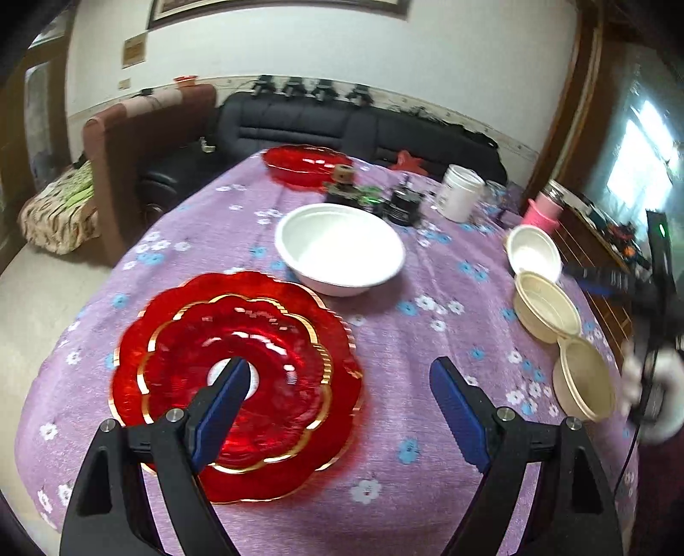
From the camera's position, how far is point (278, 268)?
0.318 meters

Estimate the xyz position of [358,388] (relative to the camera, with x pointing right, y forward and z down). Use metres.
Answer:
(0.013, 0.184, 0.074)

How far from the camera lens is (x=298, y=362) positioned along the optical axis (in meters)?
0.220

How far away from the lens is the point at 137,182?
94.8 cm

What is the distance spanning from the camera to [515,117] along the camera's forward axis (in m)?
1.211

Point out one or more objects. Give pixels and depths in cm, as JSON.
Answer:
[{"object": "purple flowered tablecloth", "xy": [406, 342], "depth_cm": 27.6}, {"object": "white jar", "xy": [460, 193], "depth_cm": 47.5}, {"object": "pink cup", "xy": [545, 210], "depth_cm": 43.4}, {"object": "large white bowl", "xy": [340, 248], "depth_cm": 35.5}, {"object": "brown armchair", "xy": [141, 141], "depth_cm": 84.6}, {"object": "small white bowl", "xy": [535, 255], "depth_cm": 42.7}]

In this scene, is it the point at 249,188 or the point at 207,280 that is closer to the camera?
the point at 207,280

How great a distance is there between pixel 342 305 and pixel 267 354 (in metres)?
0.107

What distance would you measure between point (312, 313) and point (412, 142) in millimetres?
1408

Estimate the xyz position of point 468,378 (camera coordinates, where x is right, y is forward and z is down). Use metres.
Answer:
(0.141, 0.253, 0.100)

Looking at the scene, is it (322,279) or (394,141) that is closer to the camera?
(322,279)

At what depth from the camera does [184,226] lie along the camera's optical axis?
336 millimetres

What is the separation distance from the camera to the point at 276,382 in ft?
0.685

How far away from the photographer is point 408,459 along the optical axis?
0.184m

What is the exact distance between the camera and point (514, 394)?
0.801ft

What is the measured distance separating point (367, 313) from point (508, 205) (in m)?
0.524

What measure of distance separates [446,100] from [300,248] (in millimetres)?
1621
